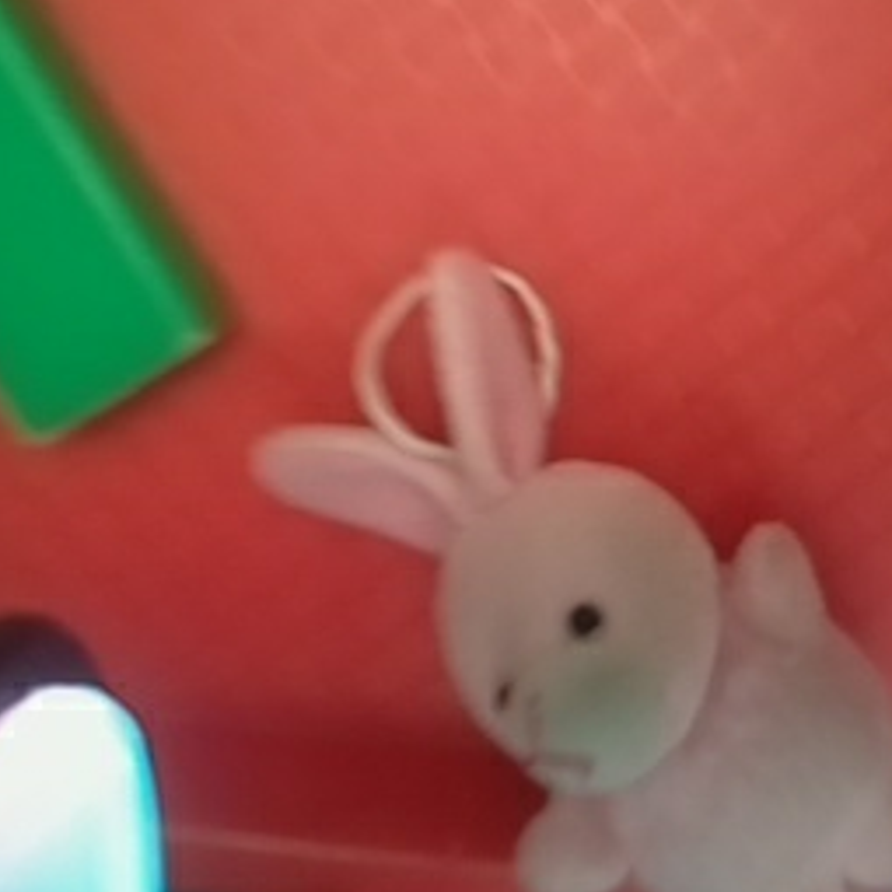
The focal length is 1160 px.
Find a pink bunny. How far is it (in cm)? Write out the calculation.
Pixel: (711, 736)
Edge pixels: (506, 748), (805, 555)
Size in pixels = sqrt((805 - 506)^2 + (748 - 555)^2) = 356 px
True size: about 4.5 cm
Depth = focal length * true size / size in pixels = 1160 * 4.5 / 356 = 14.7 cm
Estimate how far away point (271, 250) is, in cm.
15.7
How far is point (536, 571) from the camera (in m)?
0.14
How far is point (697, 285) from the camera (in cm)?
16.0
